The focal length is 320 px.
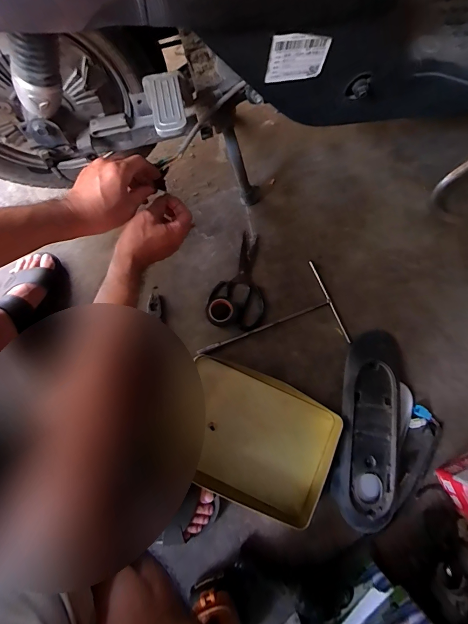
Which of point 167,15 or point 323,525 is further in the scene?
point 323,525

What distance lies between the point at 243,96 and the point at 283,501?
698 millimetres

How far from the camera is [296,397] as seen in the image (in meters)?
0.650

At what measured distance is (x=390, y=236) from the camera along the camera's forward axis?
2.467ft

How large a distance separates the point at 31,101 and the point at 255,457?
646 millimetres

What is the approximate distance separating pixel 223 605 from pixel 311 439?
11.94 inches

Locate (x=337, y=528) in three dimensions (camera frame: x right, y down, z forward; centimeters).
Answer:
(19.7, 41.2, 60.5)

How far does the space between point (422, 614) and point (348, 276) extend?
58.3 cm

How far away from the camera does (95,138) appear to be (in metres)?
0.473

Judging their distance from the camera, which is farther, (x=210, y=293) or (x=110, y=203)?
(x=210, y=293)

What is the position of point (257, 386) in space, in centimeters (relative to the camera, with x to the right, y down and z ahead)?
(4.8, 15.0, 64.5)

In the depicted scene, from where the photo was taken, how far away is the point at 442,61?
1.653ft

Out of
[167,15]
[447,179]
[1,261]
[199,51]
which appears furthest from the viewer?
[447,179]

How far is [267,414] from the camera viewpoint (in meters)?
0.639

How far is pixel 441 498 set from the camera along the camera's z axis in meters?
0.626

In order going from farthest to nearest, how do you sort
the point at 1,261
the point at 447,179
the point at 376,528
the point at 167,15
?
the point at 447,179 → the point at 376,528 → the point at 1,261 → the point at 167,15

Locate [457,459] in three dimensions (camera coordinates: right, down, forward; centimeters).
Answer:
(44.5, 29.4, 63.3)

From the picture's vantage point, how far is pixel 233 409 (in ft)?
2.095

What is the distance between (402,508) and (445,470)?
115mm

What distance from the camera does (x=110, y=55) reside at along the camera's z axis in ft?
1.486

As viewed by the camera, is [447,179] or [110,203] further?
[447,179]

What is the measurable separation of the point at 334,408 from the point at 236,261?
0.367m

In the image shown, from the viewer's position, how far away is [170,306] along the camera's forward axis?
695 mm
